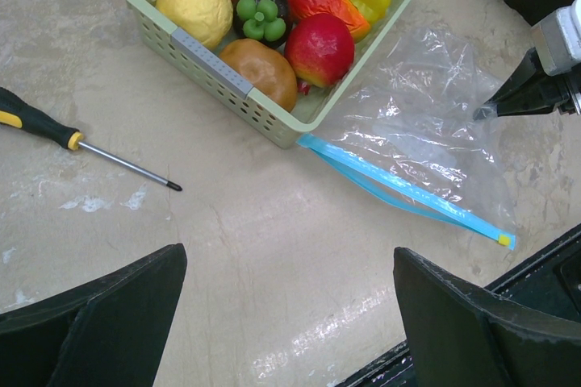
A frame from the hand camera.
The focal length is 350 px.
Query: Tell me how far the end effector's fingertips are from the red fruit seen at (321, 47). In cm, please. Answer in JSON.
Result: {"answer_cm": 26.6}
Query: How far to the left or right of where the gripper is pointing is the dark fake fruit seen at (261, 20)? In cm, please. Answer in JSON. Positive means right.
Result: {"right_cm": -3.5}
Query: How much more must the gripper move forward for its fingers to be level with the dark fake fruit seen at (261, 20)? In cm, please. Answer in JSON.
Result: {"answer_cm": 27.1}
